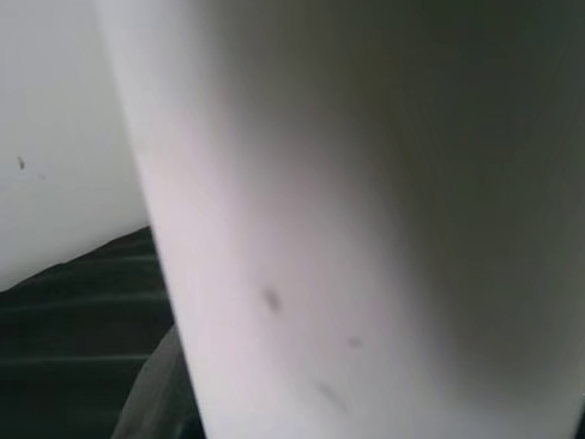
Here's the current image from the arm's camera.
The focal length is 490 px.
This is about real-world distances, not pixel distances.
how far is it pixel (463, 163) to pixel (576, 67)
0.5 in.
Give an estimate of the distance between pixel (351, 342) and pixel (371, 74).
1.1 in.
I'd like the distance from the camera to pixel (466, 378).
2.1 in.
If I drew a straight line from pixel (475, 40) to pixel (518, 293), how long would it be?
1.0 in.
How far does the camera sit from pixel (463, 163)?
1.7 in.
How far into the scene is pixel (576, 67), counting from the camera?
1.7 in.
